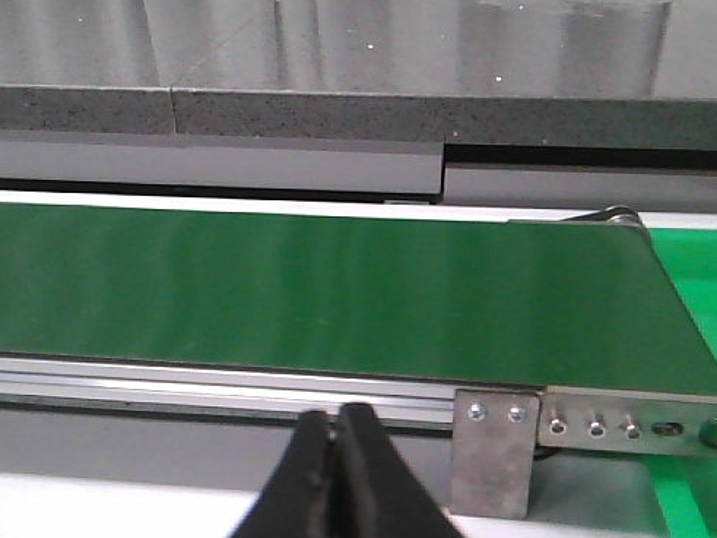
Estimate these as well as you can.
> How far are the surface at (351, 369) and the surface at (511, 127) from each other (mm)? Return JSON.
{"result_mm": 324}
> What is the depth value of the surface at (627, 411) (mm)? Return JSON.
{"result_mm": 286}
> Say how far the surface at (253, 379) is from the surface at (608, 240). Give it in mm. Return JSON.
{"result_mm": 215}
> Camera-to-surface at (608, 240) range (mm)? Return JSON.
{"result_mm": 400}
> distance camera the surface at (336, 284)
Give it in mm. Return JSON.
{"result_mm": 358}
